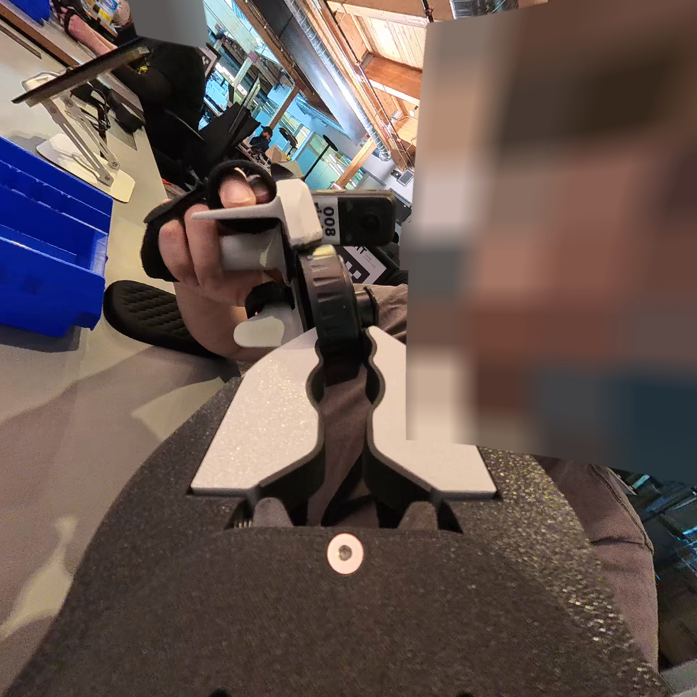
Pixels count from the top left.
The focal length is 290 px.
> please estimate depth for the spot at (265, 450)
The spot at (265, 450) sits about 7.1 centimetres away.
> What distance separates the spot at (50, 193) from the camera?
I'd estimate 38.0 centimetres.
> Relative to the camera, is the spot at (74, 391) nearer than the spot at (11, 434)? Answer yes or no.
No
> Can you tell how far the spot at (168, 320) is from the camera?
Roughly 44.2 centimetres.
